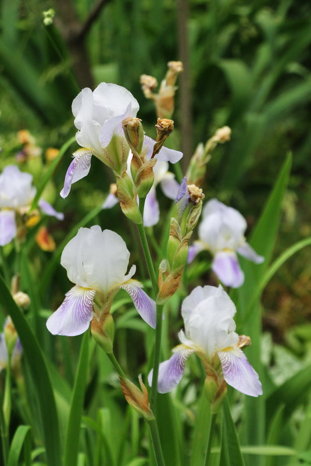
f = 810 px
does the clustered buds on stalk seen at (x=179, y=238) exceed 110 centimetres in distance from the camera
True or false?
False.

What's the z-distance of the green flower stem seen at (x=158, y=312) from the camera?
Approx. 80.8 centimetres.

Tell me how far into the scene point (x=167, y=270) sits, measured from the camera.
Approx. 81.5 centimetres.

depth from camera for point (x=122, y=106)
Approx. 80.8 centimetres.

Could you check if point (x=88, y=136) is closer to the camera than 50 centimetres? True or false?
False.

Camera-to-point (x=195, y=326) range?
Approx. 85.9 centimetres.

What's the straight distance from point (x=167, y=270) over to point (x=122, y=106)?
Approx. 17.0 centimetres.

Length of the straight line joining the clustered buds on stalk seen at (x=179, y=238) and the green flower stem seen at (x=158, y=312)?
Approx. 7.6 centimetres.

